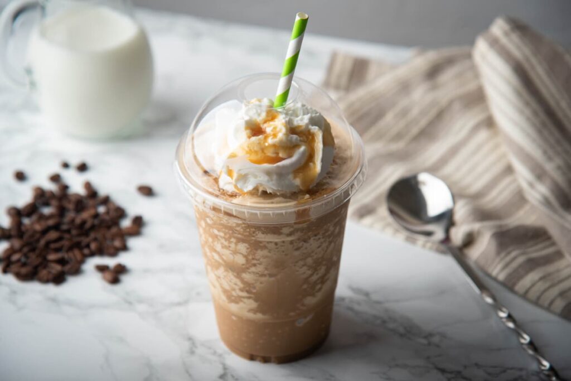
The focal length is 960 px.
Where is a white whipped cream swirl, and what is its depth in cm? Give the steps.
Location: (270, 147)
Edges: (197, 152), (334, 148)
Span in pixels = sqrt((334 - 197)^2 + (152 - 148)^2) = 137 px
Physical span ≈ 6.9 cm
Distance = focal length * physical span / span in pixels = 960 * 6.9 / 137 = 48.4 cm
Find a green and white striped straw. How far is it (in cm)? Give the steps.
Location: (290, 60)
Edges: (278, 106), (303, 13)
Span in pixels = sqrt((303 - 278)^2 + (106 - 13)^2) = 96 px
Physical span ≈ 4.9 cm
Distance = focal length * physical span / span in pixels = 960 * 4.9 / 96 = 49.0 cm
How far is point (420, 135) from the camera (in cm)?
72.2
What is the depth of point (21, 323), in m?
0.567
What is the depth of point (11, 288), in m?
0.590
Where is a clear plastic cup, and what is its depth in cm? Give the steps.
Location: (272, 237)
Edges: (270, 361), (272, 75)
Span in pixels = sqrt((272 - 270)^2 + (361 - 75)^2) = 286 px
Physical span ≈ 15.2 cm
Distance = focal length * physical span / span in pixels = 960 * 15.2 / 286 = 51.0 cm
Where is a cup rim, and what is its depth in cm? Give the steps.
Location: (268, 208)
Edges: (175, 170), (362, 181)
Span in pixels = sqrt((362 - 175)^2 + (181 - 170)^2) = 187 px
Physical span ≈ 9.5 cm
Distance = focal length * physical span / span in pixels = 960 * 9.5 / 187 = 48.8 cm
